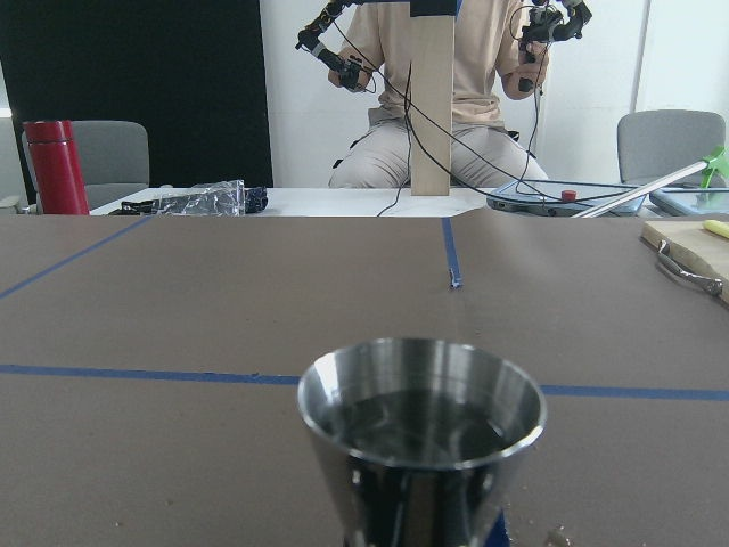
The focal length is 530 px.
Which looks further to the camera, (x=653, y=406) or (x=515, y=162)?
(x=515, y=162)

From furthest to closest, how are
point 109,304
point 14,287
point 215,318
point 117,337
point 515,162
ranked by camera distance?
point 515,162
point 14,287
point 109,304
point 215,318
point 117,337

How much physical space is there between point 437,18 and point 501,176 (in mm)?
477

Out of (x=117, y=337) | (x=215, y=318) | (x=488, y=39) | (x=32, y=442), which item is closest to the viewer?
(x=32, y=442)

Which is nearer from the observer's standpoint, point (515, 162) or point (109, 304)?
point (109, 304)

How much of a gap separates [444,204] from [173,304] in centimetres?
84.5

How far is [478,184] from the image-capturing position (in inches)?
59.89

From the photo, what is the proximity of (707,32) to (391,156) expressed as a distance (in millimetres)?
1727

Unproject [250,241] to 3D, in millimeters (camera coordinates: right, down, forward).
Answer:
(-134, -41, 614)

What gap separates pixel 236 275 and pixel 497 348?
0.262 meters

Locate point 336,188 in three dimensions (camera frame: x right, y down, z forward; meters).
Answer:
(-0.077, -0.236, 1.424)

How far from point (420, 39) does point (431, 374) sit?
3.629 feet

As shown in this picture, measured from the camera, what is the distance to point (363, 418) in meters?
0.211

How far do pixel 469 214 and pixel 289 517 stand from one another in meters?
0.525

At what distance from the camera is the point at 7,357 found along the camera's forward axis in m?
0.367

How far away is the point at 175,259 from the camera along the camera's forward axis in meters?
0.559

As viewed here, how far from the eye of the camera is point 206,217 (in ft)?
2.365

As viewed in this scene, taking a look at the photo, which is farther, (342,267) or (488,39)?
(488,39)

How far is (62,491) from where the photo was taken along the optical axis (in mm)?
246

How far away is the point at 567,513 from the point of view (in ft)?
0.744

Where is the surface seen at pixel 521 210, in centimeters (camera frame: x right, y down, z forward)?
(32.4, -13.7, 110.0)

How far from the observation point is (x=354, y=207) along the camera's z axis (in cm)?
118.4

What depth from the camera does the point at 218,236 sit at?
2.075ft
